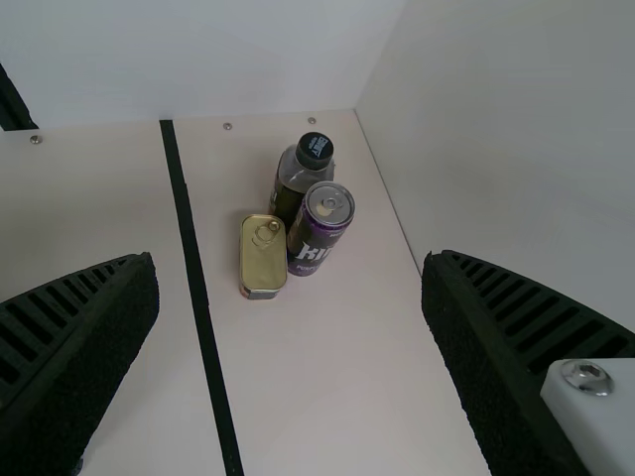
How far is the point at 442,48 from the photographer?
467 mm

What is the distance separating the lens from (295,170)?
43.7cm

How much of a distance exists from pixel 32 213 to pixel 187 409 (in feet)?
1.004

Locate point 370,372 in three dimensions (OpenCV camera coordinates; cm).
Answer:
(6.7, 17.3, 49.8)

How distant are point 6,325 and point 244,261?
0.402 meters

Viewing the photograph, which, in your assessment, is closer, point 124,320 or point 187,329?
point 124,320

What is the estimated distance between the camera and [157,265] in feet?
1.599

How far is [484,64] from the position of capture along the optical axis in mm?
413

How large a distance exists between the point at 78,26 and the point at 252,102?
0.245 metres

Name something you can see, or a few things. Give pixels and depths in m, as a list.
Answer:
- dark strip (204, 308): 0.480 m
- can (319, 228): 0.406 m

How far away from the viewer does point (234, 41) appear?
0.494 metres

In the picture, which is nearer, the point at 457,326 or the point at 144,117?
the point at 457,326

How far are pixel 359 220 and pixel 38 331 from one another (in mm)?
533

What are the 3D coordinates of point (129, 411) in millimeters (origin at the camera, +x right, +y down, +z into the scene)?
(-202, 186, 414)

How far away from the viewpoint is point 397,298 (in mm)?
552

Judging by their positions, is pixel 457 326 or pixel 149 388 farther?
pixel 149 388

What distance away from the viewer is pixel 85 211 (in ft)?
1.620

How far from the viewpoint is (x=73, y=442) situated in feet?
0.231
